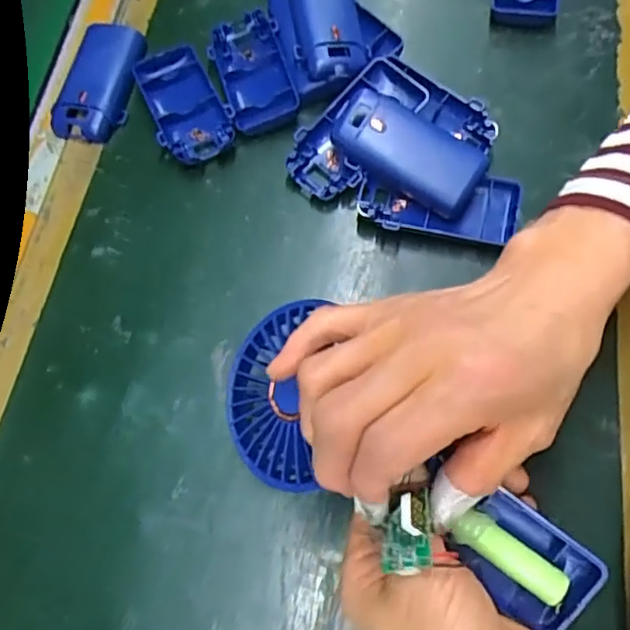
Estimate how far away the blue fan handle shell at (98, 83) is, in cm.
40.7
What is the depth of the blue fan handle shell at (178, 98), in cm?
39.3
